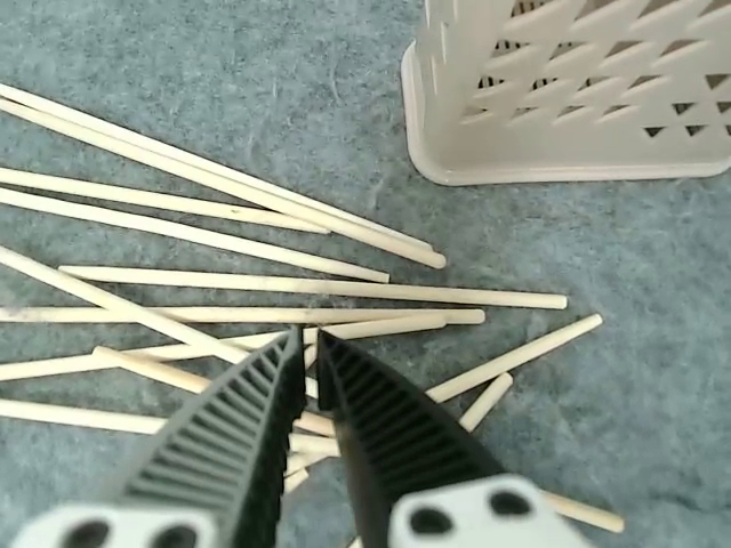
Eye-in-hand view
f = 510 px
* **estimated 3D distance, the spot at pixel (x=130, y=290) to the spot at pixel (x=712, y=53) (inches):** 8.2
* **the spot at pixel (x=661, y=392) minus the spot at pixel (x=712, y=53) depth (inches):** 2.1
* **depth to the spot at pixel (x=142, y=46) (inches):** 9.1
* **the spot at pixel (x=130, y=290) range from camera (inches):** 7.9
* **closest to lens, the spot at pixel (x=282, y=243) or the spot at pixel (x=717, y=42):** spot at pixel (x=717, y=42)
